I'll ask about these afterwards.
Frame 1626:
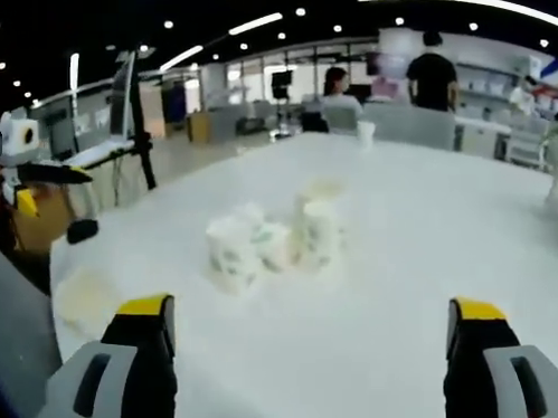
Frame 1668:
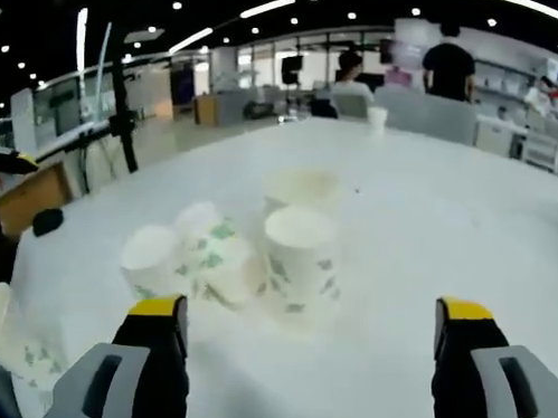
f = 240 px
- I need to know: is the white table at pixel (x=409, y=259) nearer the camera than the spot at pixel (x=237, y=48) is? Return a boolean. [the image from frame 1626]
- true
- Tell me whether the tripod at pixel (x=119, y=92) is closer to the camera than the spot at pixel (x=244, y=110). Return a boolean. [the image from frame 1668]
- true
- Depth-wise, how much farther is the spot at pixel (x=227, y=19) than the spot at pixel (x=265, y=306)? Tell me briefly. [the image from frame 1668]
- Something like 413.3 cm.
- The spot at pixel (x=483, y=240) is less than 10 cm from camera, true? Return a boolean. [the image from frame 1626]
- false
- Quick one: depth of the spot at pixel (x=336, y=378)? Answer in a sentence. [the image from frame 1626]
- The camera is 17.4 cm from the spot at pixel (x=336, y=378).
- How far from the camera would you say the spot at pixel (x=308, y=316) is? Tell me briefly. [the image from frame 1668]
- Around 19.6 cm.
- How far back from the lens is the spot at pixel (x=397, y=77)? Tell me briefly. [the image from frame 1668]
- Roughly 248.0 cm from the viewpoint.
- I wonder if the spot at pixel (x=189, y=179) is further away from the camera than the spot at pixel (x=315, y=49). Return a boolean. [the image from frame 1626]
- false
